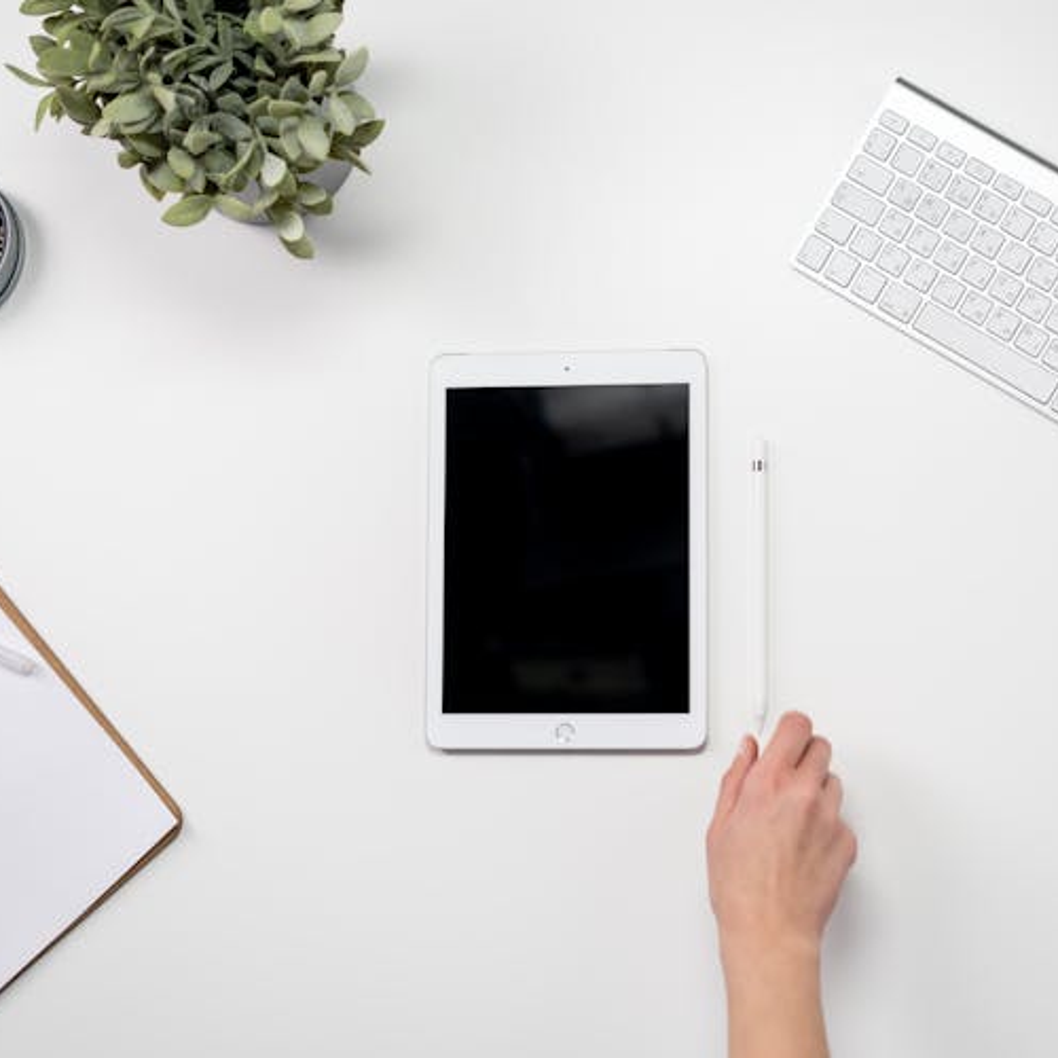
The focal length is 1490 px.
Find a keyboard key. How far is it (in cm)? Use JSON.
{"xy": [984, 354], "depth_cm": 89.0}
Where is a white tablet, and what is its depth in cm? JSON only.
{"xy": [568, 551], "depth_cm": 88.8}
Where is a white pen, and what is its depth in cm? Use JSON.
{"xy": [760, 587], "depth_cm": 88.2}
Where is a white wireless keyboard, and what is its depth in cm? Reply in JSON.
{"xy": [1050, 288], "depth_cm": 89.4}
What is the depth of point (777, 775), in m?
0.848
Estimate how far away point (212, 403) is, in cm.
92.0
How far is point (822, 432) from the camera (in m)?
0.895
